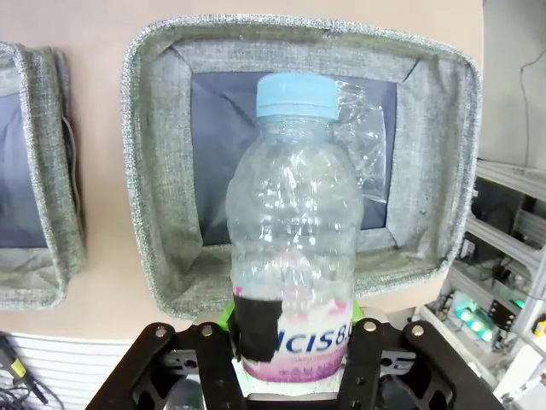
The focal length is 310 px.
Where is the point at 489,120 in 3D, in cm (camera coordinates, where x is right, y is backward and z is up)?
(119.2, -138.9, 50.4)

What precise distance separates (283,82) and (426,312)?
196.4cm

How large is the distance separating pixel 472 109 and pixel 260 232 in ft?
0.809

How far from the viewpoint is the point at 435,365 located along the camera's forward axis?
0.082 meters

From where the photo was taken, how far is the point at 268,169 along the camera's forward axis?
0.323ft

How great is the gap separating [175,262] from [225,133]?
12.2cm

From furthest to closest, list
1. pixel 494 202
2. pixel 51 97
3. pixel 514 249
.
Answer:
pixel 494 202 > pixel 514 249 > pixel 51 97

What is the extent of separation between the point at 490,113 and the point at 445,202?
5.211 feet

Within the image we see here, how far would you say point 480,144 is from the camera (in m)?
1.429

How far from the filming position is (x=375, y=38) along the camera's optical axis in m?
0.197

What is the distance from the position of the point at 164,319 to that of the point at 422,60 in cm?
38.8

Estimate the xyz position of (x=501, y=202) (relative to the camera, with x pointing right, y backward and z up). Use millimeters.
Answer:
(1155, -1292, 42)

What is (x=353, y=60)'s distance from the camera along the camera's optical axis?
0.257 metres

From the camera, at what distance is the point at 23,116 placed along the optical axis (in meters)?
0.152

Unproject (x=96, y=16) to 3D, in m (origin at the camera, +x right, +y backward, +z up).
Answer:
(-0.160, -0.203, 0.172)

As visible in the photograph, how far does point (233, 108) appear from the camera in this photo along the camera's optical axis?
0.255m

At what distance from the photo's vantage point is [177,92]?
0.235m

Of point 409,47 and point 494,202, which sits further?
point 494,202

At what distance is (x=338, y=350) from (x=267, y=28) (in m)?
0.192

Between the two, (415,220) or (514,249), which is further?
(514,249)

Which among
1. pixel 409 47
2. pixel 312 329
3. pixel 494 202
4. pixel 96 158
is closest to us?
pixel 312 329

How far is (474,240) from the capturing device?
1365 millimetres

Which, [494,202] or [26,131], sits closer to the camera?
[26,131]
